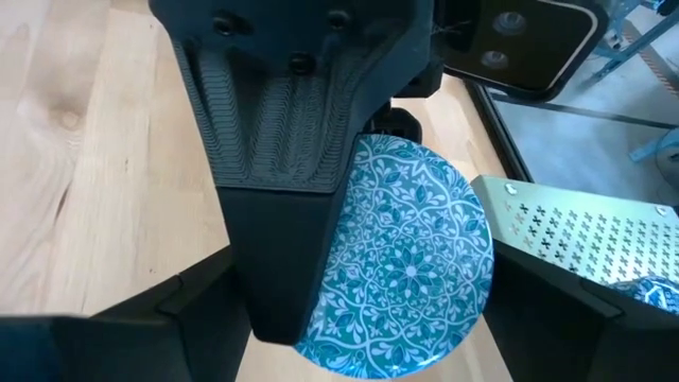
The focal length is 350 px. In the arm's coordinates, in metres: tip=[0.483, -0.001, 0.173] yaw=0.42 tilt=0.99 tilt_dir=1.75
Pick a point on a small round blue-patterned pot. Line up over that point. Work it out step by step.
Small round blue-patterned pot: at (408, 275)
Spot straight below the gripper: (371, 247)
Offset right in the image ≈ -0.001 m
Offset up in the image ≈ -0.016 m
Image right, in the arm's axes = (cos(yaw), sin(yaw)) = (cos(0.42), sin(0.42)) = (0.913, 0.408)
Image up, in the arm's axes = (-sin(yaw), cos(yaw)) = (-0.408, 0.913)
Move = offset right * image right + offset up * image up = -0.001 * (0.913, 0.408) + (-0.016) * (-0.408, 0.913) = (0.006, -0.015) m
Goal = tip + move = (0.483, -0.001) + (0.006, -0.015) = (0.489, -0.016) m
Distance to move = sqrt(0.006^2 + (-0.015)^2) = 0.016 m
Lined up before the move (within 0.02 m)? 0.016 < 0.02, so yes
